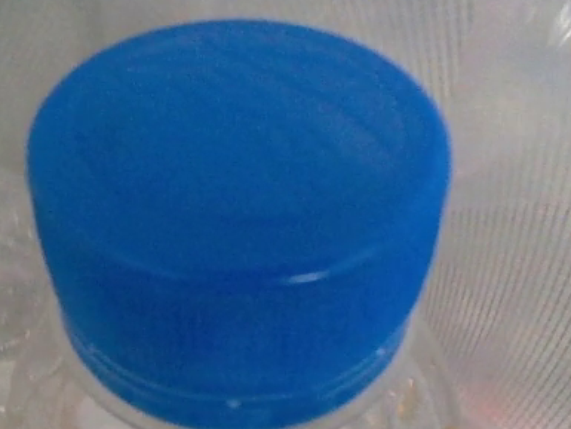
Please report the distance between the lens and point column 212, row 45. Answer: approximately 8.1cm
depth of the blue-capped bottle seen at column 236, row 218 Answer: approximately 6.7cm
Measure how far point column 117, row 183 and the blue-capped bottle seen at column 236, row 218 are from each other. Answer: approximately 1.5cm
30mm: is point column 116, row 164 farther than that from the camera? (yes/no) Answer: yes
